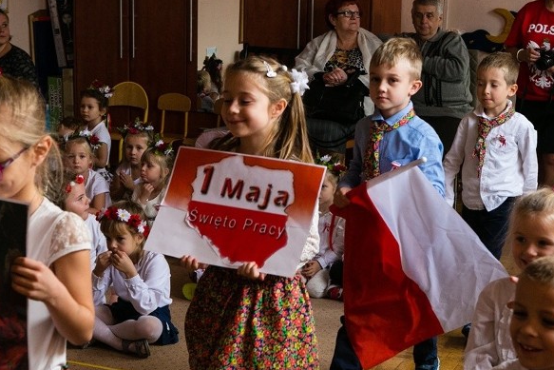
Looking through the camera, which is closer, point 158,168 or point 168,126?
point 158,168

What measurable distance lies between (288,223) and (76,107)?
6240 millimetres

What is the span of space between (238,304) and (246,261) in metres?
0.17

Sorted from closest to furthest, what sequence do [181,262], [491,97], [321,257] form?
[181,262], [491,97], [321,257]

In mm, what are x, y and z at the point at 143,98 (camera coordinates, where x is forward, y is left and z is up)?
(8099, 1110, 722)

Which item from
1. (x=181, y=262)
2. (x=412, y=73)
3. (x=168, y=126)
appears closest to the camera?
(x=181, y=262)

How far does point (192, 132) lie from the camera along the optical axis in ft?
26.5

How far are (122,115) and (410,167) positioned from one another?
584 centimetres

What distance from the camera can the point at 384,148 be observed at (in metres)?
3.40

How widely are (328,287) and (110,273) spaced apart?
1222 mm

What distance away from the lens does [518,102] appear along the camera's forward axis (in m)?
6.64

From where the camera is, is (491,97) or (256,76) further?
(491,97)

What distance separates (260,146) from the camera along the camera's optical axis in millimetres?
2749

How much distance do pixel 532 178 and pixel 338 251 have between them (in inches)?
47.6

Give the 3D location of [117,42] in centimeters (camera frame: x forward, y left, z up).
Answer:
(825, 135, 121)

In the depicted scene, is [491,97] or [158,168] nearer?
[491,97]

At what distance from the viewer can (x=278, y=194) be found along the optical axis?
2.58 meters

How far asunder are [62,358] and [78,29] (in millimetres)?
6679

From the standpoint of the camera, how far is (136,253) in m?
4.28

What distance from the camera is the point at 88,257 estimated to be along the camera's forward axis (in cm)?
193

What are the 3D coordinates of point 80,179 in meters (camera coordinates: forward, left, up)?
(4.86, 0.98, 0.03)

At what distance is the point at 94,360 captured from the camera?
4015 millimetres

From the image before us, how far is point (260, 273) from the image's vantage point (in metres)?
2.57
